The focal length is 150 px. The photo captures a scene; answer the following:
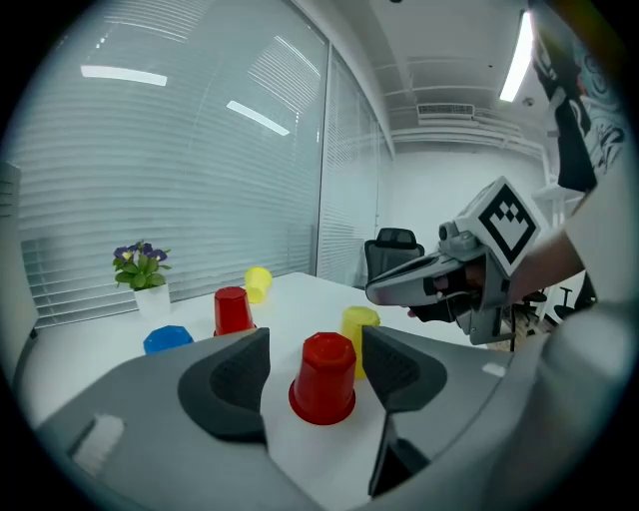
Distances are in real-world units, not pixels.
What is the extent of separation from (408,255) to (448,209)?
1.763 m

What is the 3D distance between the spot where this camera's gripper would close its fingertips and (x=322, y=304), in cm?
25.1

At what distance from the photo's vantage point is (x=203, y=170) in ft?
0.960

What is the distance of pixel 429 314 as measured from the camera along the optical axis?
166mm

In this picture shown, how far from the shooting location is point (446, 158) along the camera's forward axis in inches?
73.54

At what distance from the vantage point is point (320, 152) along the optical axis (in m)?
0.633

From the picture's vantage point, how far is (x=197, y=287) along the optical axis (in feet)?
1.063

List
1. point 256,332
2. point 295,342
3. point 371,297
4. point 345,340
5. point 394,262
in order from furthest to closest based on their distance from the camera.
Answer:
point 394,262 > point 295,342 > point 371,297 > point 345,340 > point 256,332

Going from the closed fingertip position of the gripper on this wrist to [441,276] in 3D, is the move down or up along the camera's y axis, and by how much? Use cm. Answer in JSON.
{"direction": "up", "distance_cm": 3.1}

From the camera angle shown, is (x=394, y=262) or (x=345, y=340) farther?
(x=394, y=262)

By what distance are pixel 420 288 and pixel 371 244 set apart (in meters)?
1.185

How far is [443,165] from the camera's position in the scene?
1.912 meters

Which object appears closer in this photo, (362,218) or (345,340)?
(345,340)

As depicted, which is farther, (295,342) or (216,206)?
(216,206)

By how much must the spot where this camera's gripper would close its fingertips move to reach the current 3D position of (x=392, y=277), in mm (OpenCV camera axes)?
(75, -25, 49)

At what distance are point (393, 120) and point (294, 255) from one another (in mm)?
2980

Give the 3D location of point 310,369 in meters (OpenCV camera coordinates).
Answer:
(-0.007, 0.092, 0.101)

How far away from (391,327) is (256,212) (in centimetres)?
47.8

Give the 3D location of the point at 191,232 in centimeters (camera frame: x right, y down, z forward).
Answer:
(-31.2, -5.1, 30.0)

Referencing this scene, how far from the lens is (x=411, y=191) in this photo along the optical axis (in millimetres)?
2229

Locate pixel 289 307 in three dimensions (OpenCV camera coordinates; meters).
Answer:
(-0.068, 0.124, 0.323)

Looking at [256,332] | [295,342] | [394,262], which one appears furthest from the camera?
[394,262]

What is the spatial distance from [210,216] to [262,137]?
0.307 m

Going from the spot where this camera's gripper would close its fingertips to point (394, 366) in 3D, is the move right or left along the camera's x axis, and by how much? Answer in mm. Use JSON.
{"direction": "right", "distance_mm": 28}

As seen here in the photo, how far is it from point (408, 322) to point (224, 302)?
0.348 m

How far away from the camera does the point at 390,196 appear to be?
2182 millimetres

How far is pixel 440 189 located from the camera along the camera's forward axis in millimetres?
1988
